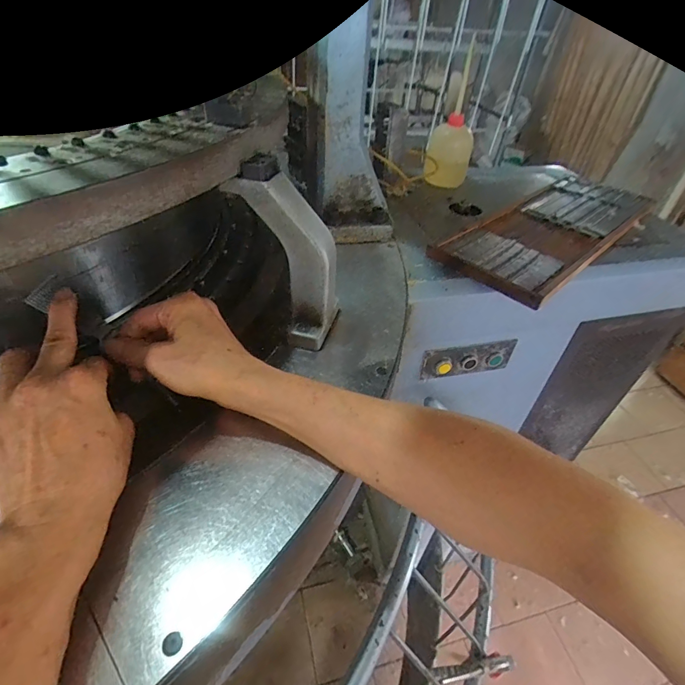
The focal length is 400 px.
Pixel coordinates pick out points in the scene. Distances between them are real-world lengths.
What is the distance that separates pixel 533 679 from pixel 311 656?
638mm

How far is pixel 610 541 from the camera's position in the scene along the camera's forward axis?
229mm

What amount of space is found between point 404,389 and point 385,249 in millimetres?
233

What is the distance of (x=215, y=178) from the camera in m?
0.30

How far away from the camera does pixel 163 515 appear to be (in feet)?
0.90

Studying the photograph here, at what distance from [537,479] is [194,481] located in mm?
239

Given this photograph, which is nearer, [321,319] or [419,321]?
[321,319]

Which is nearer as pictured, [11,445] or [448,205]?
[11,445]

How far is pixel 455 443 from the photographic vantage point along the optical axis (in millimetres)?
270

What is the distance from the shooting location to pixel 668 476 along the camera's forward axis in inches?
68.67

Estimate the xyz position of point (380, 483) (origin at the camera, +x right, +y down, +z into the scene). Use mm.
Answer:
(27, 103, 289)

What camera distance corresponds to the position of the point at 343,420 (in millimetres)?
287

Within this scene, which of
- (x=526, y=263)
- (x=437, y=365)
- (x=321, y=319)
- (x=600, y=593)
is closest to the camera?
(x=600, y=593)

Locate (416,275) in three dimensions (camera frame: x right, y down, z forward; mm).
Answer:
(100, -90, 535)

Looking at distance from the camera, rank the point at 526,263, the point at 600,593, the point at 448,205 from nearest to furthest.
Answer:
the point at 600,593 < the point at 526,263 < the point at 448,205

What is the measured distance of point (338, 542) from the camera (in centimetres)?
119.3

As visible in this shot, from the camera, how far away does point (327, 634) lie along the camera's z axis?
1239 millimetres

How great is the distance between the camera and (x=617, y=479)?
1.71 metres

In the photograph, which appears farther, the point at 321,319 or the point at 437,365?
the point at 437,365

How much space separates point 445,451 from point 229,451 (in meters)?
0.17

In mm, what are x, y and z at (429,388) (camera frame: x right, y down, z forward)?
(147, 78, 668)

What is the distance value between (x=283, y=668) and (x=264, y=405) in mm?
1257

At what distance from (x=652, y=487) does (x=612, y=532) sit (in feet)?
6.40
